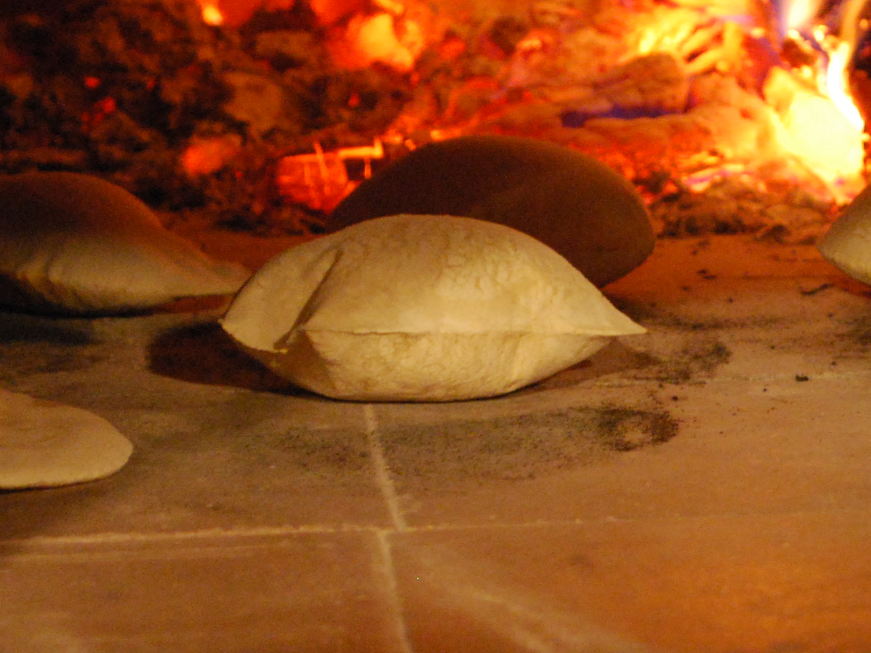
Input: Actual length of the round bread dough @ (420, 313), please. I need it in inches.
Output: 5.7in
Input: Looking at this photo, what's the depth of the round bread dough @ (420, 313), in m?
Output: 1.068m
